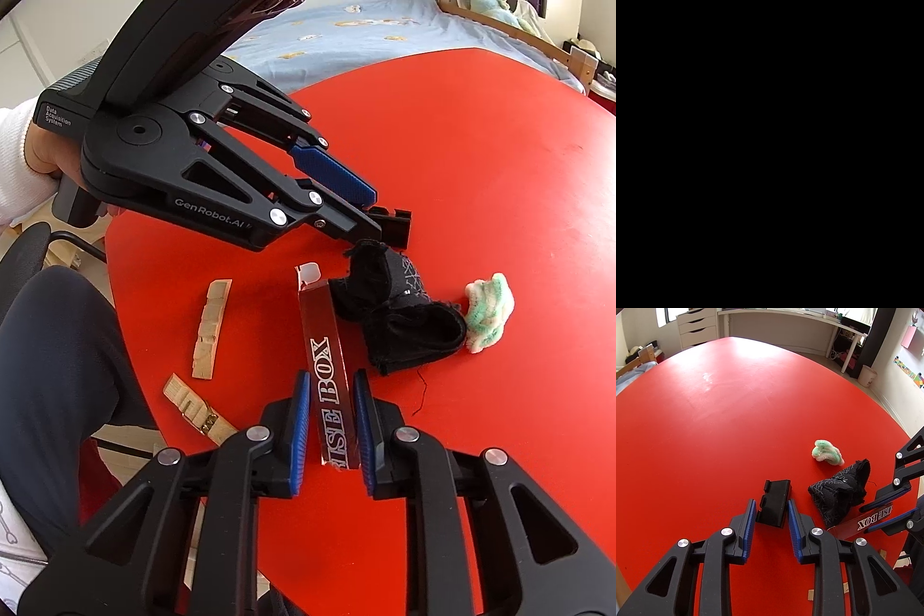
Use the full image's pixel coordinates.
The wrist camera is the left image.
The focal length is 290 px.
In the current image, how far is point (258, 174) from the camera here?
0.10 meters

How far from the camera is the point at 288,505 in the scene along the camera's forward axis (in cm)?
11.0

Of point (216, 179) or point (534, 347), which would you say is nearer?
point (216, 179)

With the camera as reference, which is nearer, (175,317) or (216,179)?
(216,179)

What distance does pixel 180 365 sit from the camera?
0.496 feet

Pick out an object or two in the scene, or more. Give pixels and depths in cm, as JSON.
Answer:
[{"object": "black sock", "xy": [401, 313], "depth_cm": 10.6}, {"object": "green-white fuzzy wad", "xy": [491, 308], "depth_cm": 11.2}, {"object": "narrow red box", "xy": [329, 379], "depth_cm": 11.4}]

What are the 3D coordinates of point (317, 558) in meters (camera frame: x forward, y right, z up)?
(0.096, 0.002, -0.113)

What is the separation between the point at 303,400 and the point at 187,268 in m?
0.13

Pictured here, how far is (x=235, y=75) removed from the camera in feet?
0.38

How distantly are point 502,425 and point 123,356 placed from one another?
1.124 ft

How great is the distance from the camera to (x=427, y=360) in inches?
4.44

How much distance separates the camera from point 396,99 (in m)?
0.23

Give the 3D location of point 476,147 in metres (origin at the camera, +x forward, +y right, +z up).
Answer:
(0.183, 0.136, 0.133)

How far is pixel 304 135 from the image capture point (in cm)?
14.1

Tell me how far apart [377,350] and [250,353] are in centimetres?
6.6

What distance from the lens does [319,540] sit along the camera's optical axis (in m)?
0.10

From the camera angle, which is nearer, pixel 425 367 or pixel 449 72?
pixel 425 367

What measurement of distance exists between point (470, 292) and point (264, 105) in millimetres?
140
